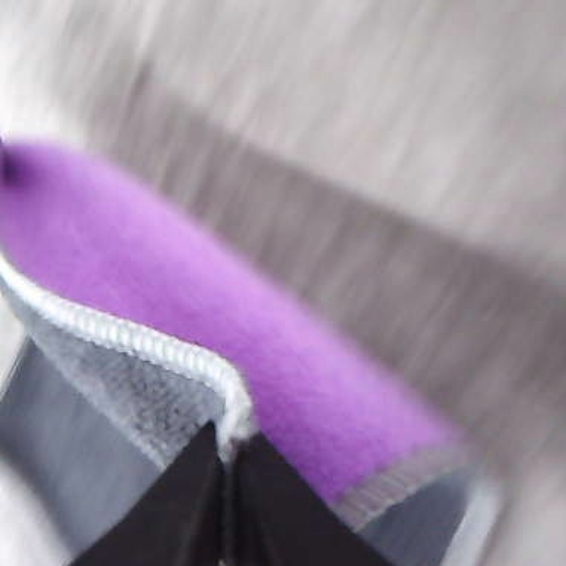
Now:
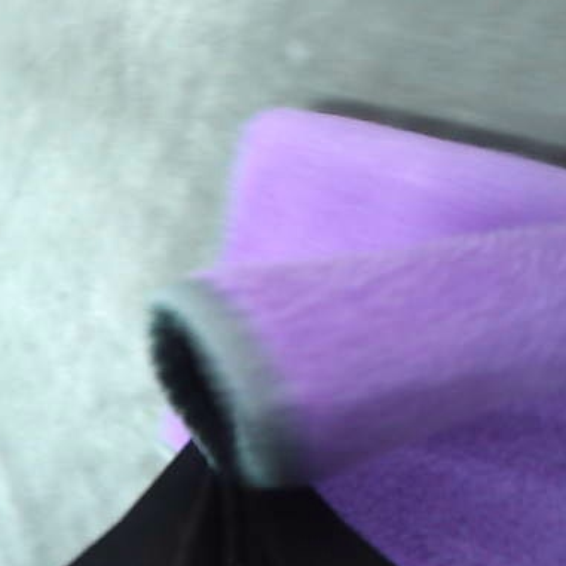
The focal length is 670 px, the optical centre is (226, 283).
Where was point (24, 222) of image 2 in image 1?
out of view
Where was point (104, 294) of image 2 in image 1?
out of view
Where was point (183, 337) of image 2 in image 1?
moved
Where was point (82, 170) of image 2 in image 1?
out of view
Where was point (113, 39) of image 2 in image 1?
out of view
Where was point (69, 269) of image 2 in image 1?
out of view
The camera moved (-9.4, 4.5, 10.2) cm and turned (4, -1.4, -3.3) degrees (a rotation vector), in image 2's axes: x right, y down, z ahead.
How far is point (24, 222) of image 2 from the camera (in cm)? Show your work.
In image 1: out of view, so can't triangulate
Depth ~ 41.4 cm
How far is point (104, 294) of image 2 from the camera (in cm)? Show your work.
In image 1: out of view, so can't triangulate
Depth ~ 31.1 cm
